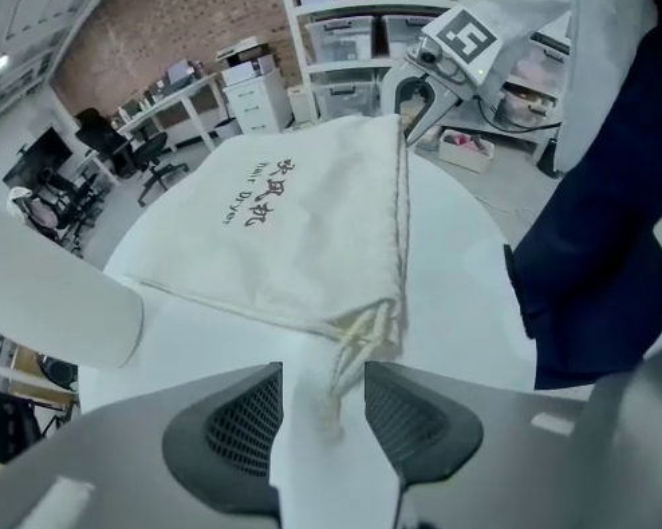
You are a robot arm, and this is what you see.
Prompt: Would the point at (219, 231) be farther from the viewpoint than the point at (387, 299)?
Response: yes

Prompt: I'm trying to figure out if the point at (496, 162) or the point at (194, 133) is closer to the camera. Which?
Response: The point at (496, 162) sits closer.

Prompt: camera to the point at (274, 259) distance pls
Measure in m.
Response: It's about 0.152 m away.

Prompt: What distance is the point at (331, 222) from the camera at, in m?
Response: I'd estimate 0.158 m.

